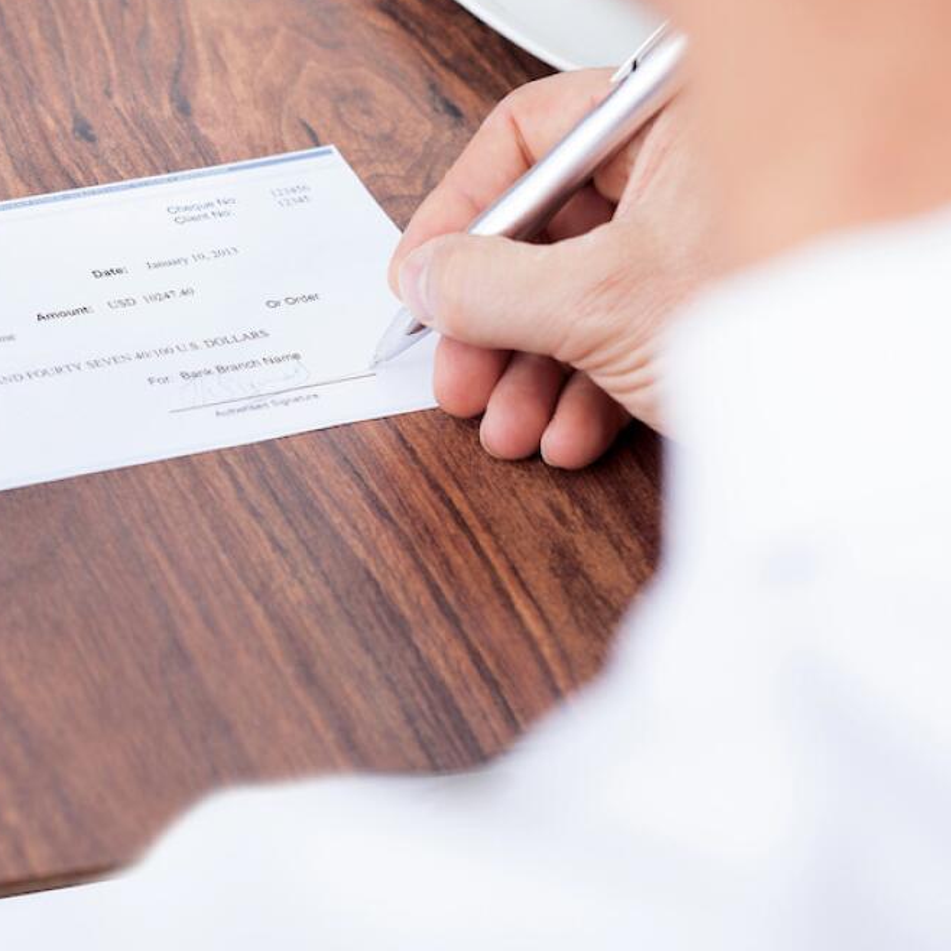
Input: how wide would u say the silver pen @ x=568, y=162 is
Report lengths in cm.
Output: Something like 1.2 cm.
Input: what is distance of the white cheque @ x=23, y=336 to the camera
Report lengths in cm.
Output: Around 64.5 cm.
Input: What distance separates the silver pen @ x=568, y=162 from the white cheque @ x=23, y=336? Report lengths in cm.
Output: Roughly 14.5 cm.
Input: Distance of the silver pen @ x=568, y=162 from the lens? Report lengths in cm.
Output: About 66.2 cm from the camera.
